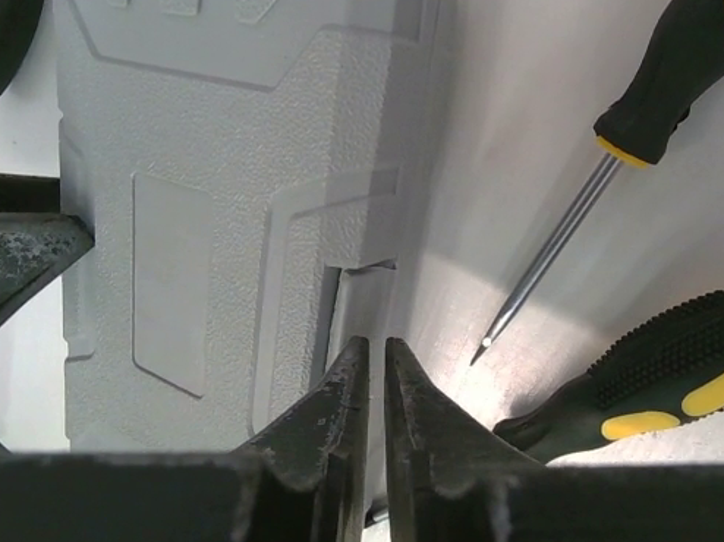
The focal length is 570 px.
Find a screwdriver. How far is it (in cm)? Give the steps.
Position in the image: (701, 356)
Opposite edges: (627, 336), (672, 426)
Size in the image = √((672 - 627)² + (426 - 336)²) = 101 px
Physical size ≈ 2.4 cm
Distance = focal length × physical size / size in the image = 570 × 2.4 / 101 = 13.5 cm
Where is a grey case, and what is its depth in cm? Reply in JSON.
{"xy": [251, 76], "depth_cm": 14.3}
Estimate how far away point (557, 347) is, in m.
0.17
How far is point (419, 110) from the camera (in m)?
0.14
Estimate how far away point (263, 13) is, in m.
0.14
